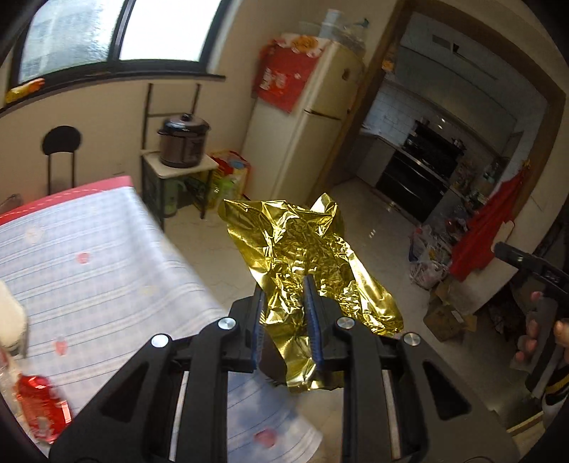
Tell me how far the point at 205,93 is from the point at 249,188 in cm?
83.1

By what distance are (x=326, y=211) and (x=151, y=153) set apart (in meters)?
1.33

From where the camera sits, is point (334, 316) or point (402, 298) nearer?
point (334, 316)

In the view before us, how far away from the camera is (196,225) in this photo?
1.40 metres

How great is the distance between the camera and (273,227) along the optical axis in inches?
5.76

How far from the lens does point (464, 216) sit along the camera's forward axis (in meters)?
1.81

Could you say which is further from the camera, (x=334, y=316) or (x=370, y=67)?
(x=370, y=67)

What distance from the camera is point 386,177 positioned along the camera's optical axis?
9.270ft

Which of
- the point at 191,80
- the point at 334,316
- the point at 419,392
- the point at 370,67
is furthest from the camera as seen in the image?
the point at 370,67

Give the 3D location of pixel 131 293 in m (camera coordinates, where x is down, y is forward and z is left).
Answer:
(0.095, 0.249, 0.222)

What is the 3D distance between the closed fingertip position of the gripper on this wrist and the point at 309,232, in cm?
4.3

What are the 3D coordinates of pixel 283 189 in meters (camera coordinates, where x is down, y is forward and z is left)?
(-0.277, 1.578, 0.013)

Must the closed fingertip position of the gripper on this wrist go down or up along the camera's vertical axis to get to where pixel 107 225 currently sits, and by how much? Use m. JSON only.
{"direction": "up", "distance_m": 0.038}

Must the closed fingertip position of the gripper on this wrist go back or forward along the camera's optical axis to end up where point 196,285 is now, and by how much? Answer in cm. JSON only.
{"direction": "forward", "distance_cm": 14.9}

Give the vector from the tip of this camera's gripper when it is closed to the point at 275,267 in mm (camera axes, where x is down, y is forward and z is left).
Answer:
(-11, -2, 5)

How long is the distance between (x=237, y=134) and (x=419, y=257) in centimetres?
201.3

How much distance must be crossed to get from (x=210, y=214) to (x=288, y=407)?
1.48m

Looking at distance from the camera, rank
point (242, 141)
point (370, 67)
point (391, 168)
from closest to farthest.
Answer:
point (370, 67)
point (242, 141)
point (391, 168)

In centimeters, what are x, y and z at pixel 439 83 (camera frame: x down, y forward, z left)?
(-205.6, 201.4, -219.8)

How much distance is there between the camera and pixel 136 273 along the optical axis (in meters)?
0.27

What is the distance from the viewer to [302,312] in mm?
117

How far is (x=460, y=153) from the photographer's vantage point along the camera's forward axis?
2.31m

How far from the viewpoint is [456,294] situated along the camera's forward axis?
1.33 m

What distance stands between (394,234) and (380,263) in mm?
684

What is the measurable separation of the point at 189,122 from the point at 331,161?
47.13 inches

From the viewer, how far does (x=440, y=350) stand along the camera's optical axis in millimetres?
1217

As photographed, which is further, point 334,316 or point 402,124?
point 402,124
